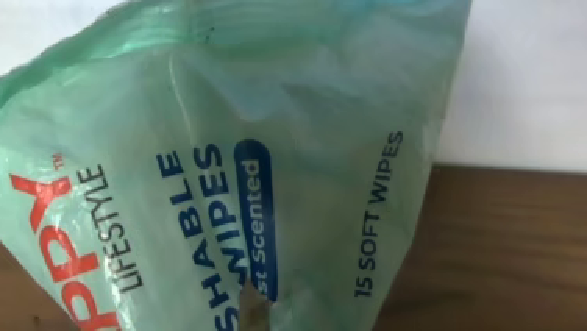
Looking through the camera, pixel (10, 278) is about 0.226 metres away.
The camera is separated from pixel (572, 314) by 0.237 metres.
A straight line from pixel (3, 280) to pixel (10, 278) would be 0.003 metres long.
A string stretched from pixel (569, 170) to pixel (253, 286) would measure 0.258 metres.
